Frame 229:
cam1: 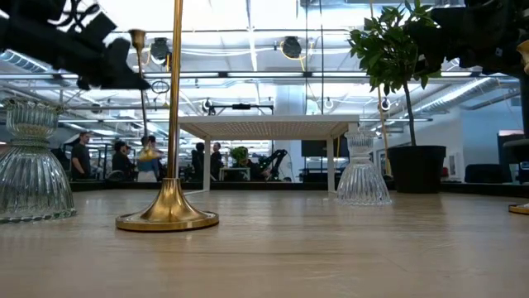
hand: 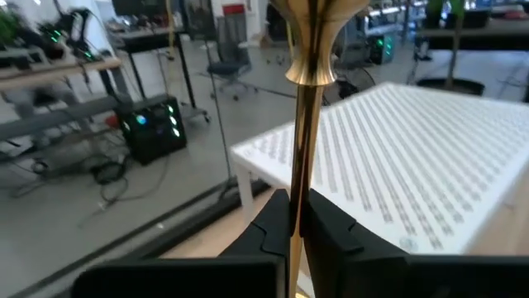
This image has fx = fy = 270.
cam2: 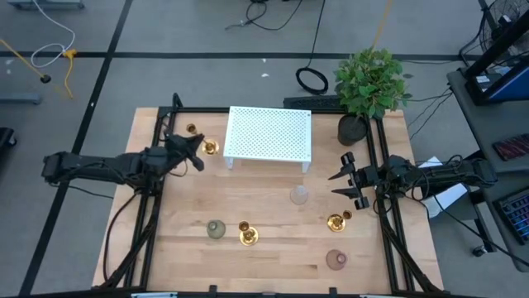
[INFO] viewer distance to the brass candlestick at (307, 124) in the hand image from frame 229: 3.1 inches
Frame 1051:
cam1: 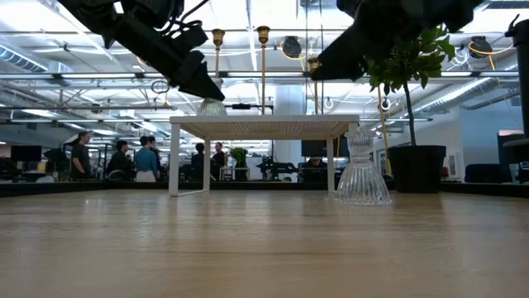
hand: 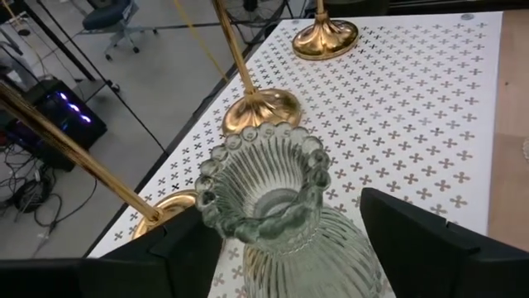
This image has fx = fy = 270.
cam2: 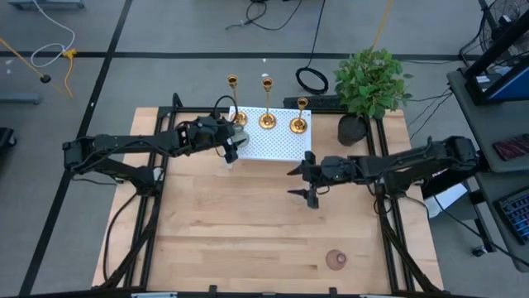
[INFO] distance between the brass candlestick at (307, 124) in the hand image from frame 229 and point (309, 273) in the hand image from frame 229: 10.5 inches
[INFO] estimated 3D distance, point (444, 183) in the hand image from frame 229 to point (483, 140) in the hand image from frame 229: 4.0 inches
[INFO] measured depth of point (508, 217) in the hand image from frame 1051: 9.8 inches
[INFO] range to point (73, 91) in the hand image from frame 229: 92.9 inches
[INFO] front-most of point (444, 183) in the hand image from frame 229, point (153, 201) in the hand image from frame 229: point (444, 183) in the hand image from frame 229
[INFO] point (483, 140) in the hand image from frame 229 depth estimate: 10.5 inches
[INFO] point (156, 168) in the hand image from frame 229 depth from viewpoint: 87.2 inches
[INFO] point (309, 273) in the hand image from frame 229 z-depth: 11.9 inches
